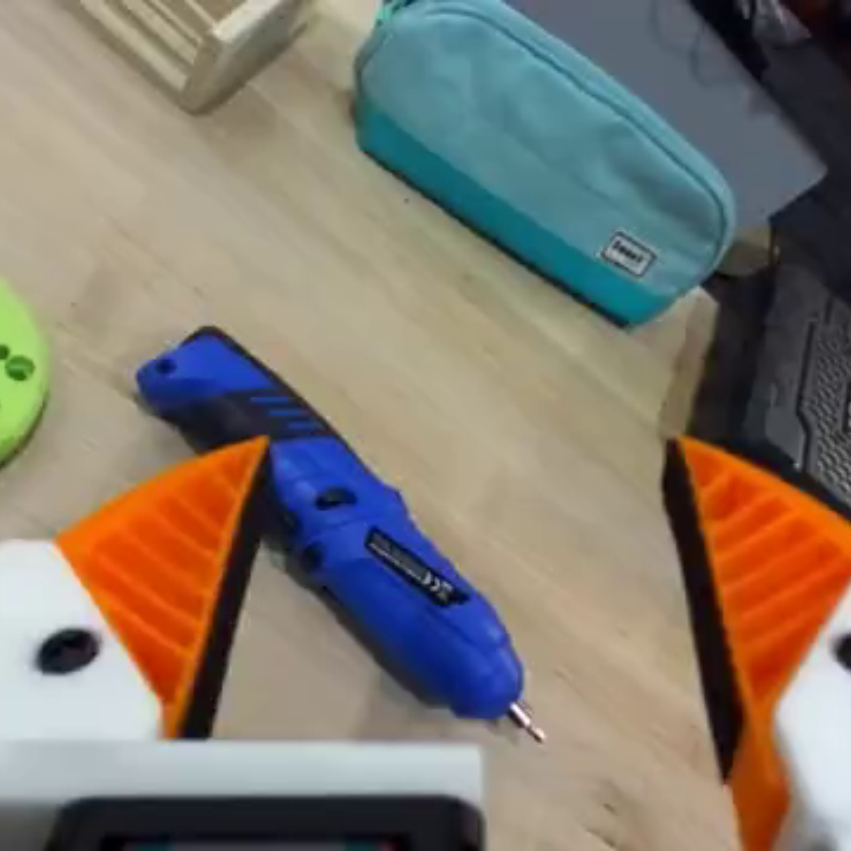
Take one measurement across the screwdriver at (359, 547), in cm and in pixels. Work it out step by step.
Actual size ≈ 23.2 cm
Endpoints: (167, 351), (534, 726)
Size in pixels = √((534 − 167)² + (726 − 351)²) = 525 px
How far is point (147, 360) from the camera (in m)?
0.365
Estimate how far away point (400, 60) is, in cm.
44.0
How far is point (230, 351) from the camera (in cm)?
34.8
